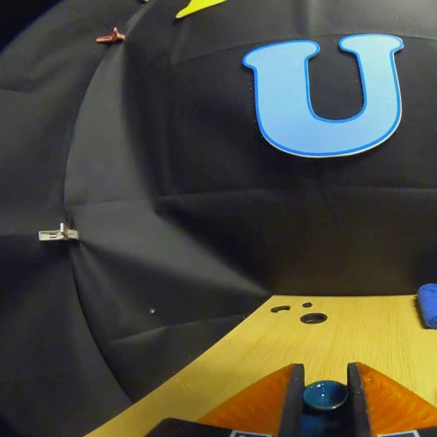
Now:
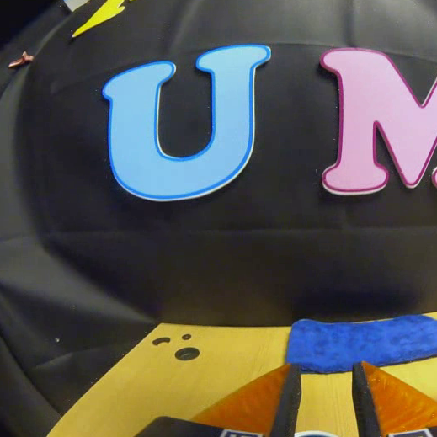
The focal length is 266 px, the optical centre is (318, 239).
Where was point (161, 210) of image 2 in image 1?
[309, 167]
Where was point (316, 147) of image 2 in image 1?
out of view
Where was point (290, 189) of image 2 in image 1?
[433, 154]
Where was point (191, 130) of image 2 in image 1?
[342, 98]
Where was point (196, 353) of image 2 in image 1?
[323, 317]
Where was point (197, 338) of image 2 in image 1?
[319, 305]
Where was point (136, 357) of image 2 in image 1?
[255, 324]
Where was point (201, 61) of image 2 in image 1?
[344, 43]
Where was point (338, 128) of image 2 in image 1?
out of view
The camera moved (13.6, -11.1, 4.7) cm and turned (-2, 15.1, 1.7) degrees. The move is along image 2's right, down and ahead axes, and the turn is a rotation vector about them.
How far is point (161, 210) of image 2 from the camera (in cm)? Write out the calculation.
Same point in image 1: (309, 167)
Lens distortion: too large to triangulate
Depth by eye ≈ 42.4 cm
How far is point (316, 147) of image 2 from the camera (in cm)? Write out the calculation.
Same point in image 1: out of view, so can't triangulate
Depth by eye ≈ 41.7 cm
